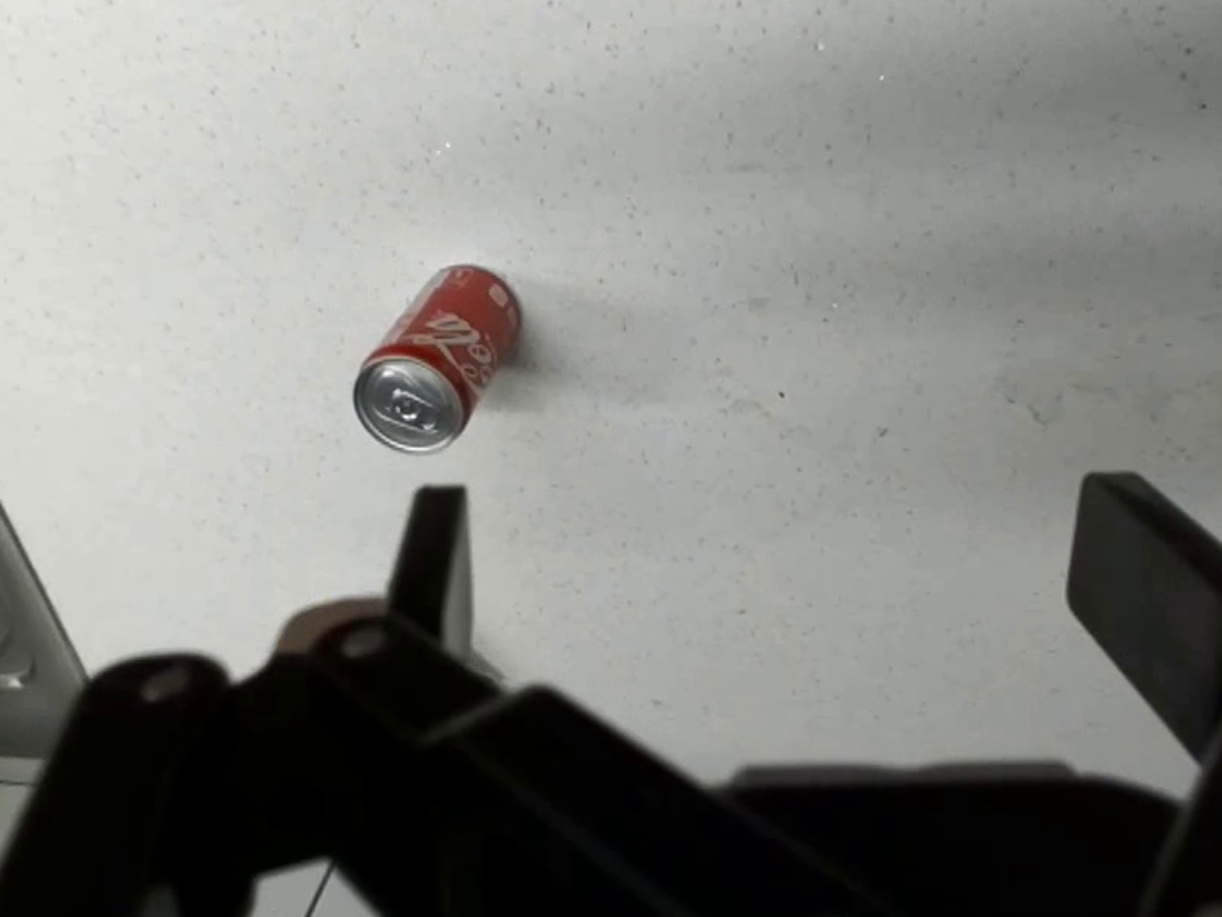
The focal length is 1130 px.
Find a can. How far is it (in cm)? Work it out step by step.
Pixel: (444, 351)
Edges: (391, 328), (486, 388)
Size in pixels = sqrt((486 - 391)**2 + (388 - 328)**2) = 112 px
Actual size ~ 5.3 cm
Depth = focal length * actual size / size in pixels = 1130 * 5.3 / 112 = 53.5 cm
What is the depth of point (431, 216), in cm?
58.9
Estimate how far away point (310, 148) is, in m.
0.59
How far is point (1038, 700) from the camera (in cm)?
65.0
